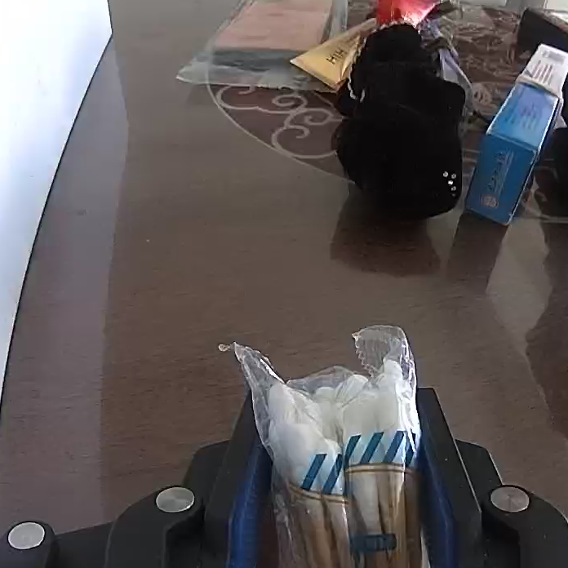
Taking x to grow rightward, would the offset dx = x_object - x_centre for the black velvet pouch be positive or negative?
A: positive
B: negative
A
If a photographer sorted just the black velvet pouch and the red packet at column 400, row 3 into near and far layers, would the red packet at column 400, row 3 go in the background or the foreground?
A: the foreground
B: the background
B
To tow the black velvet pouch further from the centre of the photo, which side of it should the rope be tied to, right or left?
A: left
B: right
B
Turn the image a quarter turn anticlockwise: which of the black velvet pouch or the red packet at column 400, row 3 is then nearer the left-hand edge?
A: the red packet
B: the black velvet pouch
A
